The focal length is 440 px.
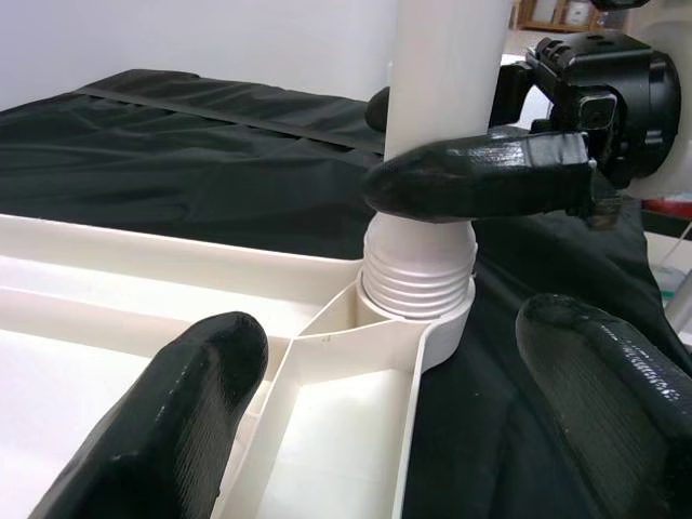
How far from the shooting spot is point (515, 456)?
0.601 feet

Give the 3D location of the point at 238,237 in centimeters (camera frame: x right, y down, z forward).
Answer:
(-8.0, -1.6, 29.4)

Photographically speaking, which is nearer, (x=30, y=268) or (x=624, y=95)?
(x=624, y=95)

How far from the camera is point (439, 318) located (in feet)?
0.630

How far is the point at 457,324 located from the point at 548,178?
8.3cm

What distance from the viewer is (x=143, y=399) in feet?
0.212

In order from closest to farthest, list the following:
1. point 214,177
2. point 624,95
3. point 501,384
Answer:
point 624,95, point 501,384, point 214,177

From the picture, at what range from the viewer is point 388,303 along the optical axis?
193 millimetres

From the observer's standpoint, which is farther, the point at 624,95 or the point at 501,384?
the point at 501,384

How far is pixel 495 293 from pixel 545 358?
17.8cm

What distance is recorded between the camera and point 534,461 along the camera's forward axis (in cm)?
18.2

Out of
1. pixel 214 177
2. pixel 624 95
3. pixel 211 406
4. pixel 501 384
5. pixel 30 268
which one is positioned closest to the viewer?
pixel 211 406

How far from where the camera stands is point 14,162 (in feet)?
1.235

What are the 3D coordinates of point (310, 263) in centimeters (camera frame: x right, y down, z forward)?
(-2.5, 0.1, 22.8)

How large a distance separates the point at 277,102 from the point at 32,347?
1.284ft

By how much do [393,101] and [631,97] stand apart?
82 mm

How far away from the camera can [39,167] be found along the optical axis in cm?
37.2

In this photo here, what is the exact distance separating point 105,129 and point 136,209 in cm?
17.9

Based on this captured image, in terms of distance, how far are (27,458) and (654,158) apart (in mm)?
260

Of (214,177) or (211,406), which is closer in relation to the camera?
(211,406)

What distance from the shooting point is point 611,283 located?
0.278 m

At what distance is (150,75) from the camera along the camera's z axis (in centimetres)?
59.6

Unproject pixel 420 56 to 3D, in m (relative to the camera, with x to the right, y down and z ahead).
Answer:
(0.020, -0.068, 0.147)
